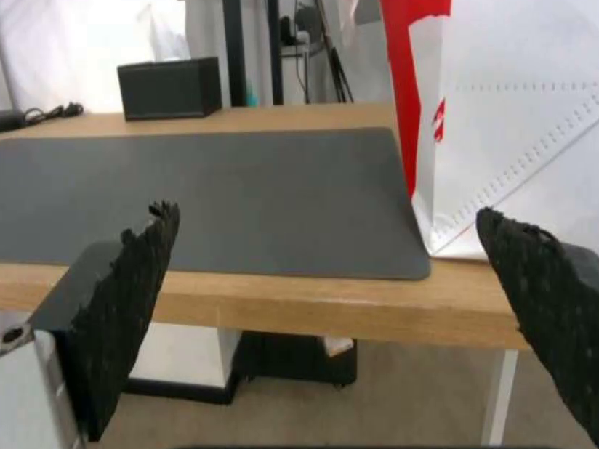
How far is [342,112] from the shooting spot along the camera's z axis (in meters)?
0.764

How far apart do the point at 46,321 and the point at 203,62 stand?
31.28 inches

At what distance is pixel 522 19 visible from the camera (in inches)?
8.29

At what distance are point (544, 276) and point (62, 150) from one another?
74.0 cm

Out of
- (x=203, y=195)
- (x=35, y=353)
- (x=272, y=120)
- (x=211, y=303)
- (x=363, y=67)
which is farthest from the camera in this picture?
(x=363, y=67)

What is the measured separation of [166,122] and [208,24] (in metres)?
0.366

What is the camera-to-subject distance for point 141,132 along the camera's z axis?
0.719 metres

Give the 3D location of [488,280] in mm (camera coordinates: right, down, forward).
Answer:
(131, 29, 245)

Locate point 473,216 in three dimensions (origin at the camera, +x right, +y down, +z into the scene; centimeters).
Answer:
(12.1, -0.4, 24.6)

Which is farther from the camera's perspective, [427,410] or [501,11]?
[427,410]

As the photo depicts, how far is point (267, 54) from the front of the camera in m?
1.550

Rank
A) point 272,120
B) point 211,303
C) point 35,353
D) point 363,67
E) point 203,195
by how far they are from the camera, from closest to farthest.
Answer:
point 35,353, point 211,303, point 203,195, point 272,120, point 363,67

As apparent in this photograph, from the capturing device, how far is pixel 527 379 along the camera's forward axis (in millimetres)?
1239

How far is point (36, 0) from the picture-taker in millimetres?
918

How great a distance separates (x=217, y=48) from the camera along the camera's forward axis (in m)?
1.102

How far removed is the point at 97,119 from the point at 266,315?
0.831 m

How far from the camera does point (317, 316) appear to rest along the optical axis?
9.82 inches

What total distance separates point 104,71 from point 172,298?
0.876 metres

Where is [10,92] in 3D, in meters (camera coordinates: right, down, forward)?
(-0.824, -0.282, 0.993)

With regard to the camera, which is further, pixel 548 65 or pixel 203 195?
pixel 203 195

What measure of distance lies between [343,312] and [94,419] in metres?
0.182

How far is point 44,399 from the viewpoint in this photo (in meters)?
0.063

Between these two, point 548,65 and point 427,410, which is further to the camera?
point 427,410
